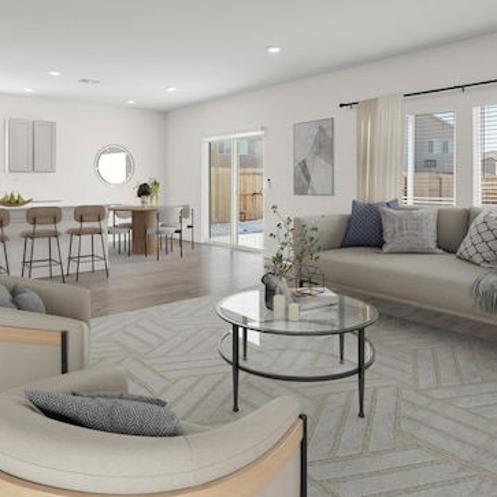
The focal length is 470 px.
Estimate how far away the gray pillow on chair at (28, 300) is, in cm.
220.3
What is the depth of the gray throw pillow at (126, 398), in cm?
121.9
